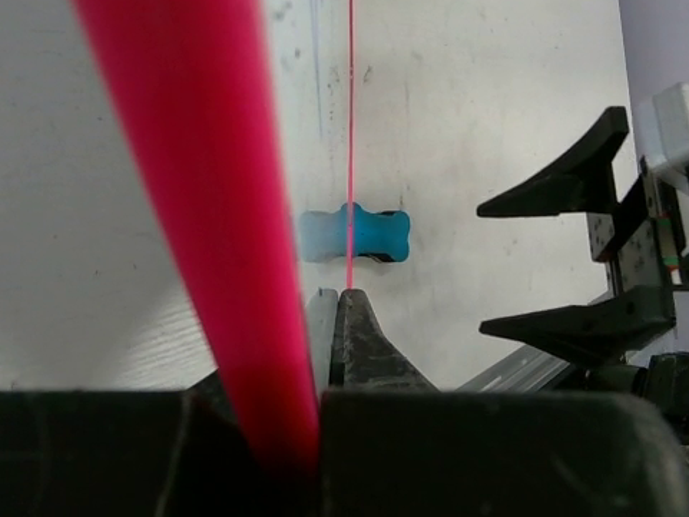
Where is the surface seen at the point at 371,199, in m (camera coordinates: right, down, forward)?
(0.021, -0.045, 0.426)

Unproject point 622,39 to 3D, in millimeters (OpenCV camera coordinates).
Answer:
(369, -290, 723)

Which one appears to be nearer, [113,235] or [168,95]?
[168,95]

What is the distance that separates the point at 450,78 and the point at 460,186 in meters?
0.096

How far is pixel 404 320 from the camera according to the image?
45.5 centimetres

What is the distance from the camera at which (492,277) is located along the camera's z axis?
1.754 feet

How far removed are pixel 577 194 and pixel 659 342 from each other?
0.569 metres

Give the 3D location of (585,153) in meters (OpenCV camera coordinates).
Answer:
(0.148, -0.064, 0.340)

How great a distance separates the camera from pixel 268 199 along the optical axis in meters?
0.047

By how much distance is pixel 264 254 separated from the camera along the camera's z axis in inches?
1.91

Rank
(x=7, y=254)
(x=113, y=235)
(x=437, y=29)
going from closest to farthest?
(x=7, y=254)
(x=113, y=235)
(x=437, y=29)

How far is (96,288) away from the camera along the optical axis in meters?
0.296

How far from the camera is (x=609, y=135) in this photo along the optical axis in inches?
12.59

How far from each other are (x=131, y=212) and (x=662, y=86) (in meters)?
0.752

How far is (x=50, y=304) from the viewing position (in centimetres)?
28.3

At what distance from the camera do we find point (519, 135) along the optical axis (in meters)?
0.561

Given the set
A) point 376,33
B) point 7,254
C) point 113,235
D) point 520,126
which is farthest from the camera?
point 520,126

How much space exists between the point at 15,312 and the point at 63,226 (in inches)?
1.85

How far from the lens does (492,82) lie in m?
0.528

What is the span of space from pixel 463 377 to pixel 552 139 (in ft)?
0.921

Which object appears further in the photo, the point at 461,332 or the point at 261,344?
the point at 461,332

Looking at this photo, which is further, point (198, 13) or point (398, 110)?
point (398, 110)

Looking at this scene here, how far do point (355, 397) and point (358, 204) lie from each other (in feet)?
1.190
